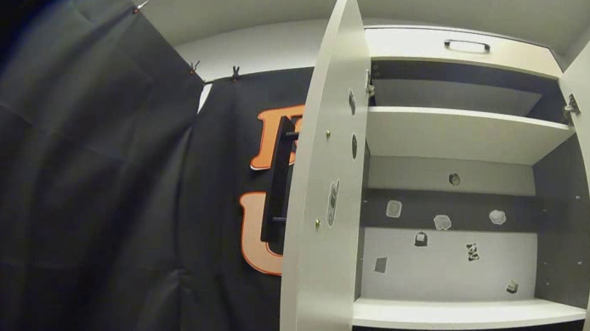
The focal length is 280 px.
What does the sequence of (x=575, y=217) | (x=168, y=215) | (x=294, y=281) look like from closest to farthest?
(x=294, y=281)
(x=575, y=217)
(x=168, y=215)

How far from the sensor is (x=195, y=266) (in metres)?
0.966

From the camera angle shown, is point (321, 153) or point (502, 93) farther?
point (502, 93)

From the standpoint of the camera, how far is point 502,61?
49.8cm

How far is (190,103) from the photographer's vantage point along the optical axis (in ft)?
4.221

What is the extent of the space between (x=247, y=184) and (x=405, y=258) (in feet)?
2.266

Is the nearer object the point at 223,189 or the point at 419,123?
the point at 419,123

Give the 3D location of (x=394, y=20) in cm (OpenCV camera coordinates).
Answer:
(60.1, -124.0, 163.2)

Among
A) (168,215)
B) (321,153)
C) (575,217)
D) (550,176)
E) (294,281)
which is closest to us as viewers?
(294,281)

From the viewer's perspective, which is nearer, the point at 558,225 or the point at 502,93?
the point at 558,225

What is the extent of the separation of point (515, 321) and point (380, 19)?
206.4 centimetres

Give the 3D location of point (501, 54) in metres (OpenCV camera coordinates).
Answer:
(0.490, -0.374, 0.509)

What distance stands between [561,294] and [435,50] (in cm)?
75.0

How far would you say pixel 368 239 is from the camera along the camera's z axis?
66.3 cm

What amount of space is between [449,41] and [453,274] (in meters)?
0.714

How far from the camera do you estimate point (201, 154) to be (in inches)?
46.40

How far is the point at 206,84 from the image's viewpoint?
147.7 cm

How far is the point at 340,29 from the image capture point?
12.96 inches

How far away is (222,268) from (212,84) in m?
1.082

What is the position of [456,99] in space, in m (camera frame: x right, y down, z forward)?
(0.457, -0.250, 0.695)

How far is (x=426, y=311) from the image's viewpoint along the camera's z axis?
433mm

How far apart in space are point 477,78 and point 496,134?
0.641 feet

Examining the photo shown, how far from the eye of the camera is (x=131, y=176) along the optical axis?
0.865 m
